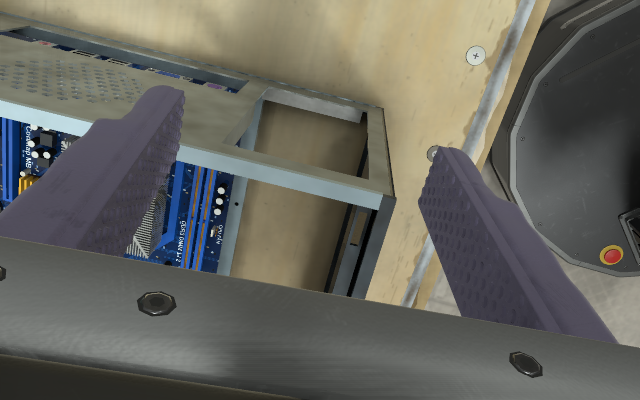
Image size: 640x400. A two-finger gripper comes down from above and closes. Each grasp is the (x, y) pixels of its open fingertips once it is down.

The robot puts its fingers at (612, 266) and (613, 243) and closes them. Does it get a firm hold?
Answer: Yes

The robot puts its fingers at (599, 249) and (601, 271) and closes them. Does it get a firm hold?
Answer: No

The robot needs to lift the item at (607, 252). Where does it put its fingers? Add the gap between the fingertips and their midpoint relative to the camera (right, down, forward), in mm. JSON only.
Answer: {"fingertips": [[611, 244], [611, 266]], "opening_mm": 55, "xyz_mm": [619, 118, 1133]}

